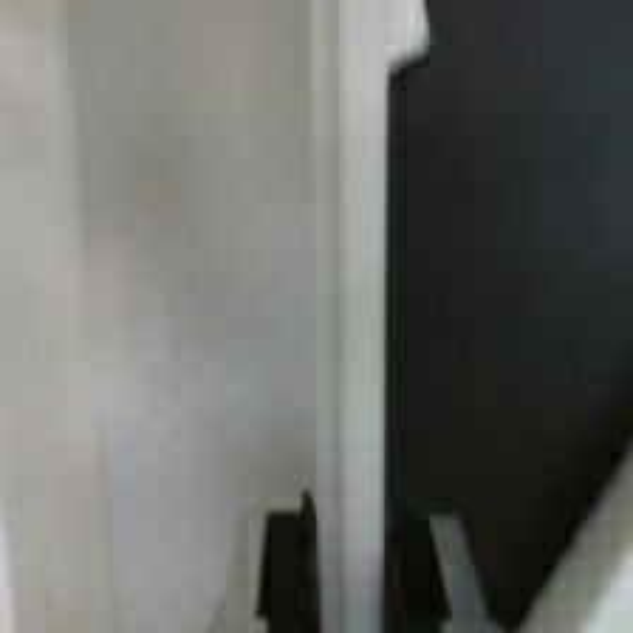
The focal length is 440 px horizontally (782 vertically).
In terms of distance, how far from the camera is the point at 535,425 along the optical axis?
218mm

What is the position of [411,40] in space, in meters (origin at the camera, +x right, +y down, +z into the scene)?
(0.041, -0.069, 0.202)

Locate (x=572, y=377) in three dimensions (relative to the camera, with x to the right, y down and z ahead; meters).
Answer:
(0.122, 0.018, 0.217)

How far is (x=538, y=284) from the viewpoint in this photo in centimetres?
21.5

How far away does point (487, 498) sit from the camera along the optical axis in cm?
22.1

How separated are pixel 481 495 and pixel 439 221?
7.9 cm

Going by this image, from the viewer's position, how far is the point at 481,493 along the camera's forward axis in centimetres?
22.0

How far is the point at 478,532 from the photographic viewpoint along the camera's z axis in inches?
8.71

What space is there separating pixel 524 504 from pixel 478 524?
0.023 m

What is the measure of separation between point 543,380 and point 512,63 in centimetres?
8.6

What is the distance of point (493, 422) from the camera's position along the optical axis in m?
0.219

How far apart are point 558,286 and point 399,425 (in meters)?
0.084

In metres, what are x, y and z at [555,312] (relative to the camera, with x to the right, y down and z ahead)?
(0.113, 0.000, 0.216)

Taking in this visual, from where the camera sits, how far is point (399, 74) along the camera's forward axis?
0.211 metres

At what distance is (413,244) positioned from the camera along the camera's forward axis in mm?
215

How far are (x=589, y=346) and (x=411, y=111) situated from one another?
0.351 ft

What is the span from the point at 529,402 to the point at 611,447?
0.042m

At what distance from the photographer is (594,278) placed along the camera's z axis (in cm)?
21.5
